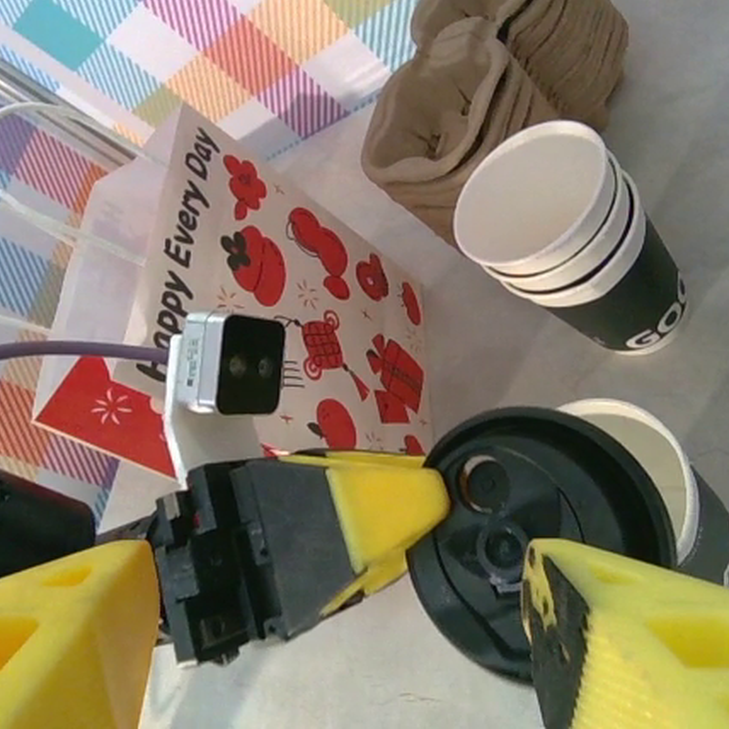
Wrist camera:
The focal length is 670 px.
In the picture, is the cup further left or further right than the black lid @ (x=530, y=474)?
right

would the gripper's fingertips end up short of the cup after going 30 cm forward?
No

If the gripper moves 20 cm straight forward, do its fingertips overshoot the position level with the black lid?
Yes

